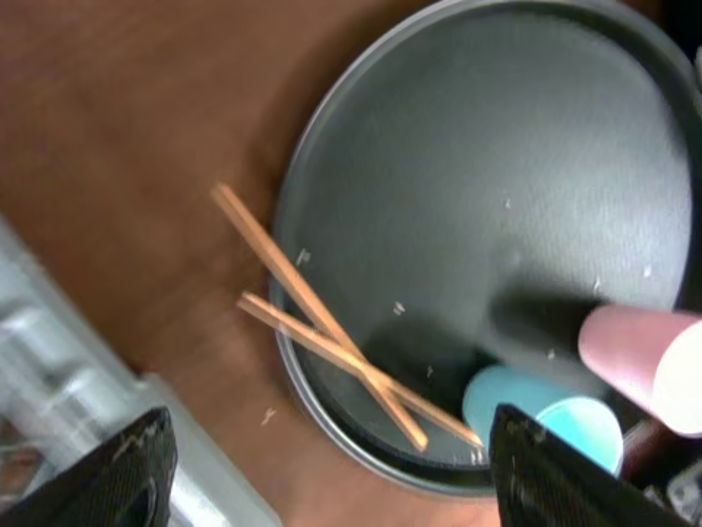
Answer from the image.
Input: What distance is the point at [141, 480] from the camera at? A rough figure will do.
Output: 8 cm
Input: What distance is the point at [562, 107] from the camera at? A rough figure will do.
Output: 34 cm
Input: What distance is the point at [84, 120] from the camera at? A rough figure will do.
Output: 27 cm
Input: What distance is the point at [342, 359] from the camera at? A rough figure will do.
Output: 31 cm
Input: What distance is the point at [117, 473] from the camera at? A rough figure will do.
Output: 7 cm
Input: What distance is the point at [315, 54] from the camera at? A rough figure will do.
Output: 30 cm
